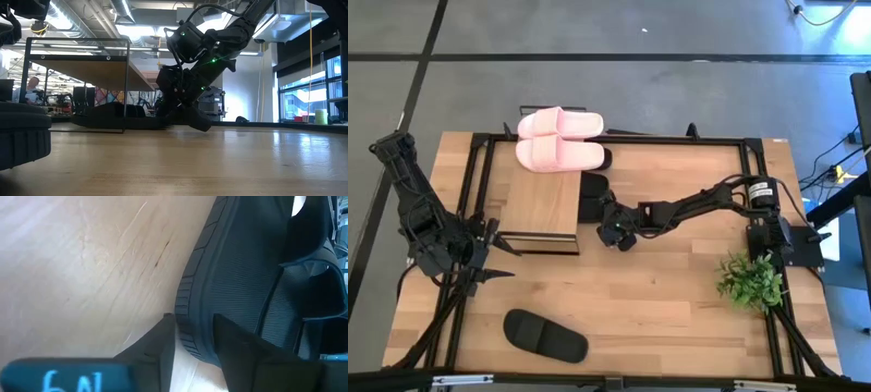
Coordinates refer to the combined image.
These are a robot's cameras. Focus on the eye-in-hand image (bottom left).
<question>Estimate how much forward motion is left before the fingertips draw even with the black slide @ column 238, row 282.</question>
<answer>1.6 in</answer>
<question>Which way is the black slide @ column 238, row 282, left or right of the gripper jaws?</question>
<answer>Right</answer>
